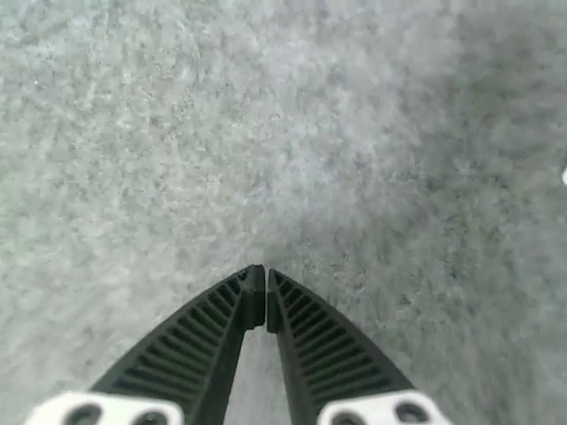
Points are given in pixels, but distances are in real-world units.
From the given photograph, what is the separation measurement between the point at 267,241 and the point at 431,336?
0.214 ft

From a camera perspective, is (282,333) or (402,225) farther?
(402,225)

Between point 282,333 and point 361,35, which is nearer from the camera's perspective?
point 282,333

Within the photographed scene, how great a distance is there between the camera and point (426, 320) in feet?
0.45

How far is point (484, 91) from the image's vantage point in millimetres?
147

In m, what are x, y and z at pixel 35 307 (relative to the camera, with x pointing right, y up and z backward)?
(-0.093, -0.035, -0.146)

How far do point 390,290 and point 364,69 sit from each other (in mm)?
82

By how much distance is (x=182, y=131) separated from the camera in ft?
0.50

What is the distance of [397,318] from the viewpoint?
138 millimetres

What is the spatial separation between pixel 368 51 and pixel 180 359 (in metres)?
0.12

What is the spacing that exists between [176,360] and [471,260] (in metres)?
0.10

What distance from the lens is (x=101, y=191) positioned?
15.1 centimetres

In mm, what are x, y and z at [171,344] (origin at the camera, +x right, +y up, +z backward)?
(-28, -31, -94)

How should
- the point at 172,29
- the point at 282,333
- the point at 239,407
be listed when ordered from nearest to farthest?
the point at 282,333
the point at 239,407
the point at 172,29

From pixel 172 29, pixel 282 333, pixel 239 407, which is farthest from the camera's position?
pixel 172 29

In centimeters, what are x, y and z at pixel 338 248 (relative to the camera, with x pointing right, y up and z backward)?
(1.7, -1.3, -14.2)

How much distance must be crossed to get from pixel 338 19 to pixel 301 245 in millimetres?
88

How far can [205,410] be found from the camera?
8.1 centimetres

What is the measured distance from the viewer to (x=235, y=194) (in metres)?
0.15

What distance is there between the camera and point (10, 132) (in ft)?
0.51

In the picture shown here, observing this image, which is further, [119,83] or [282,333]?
[119,83]

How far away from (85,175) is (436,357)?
0.467 ft

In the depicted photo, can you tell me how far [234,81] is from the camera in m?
0.15
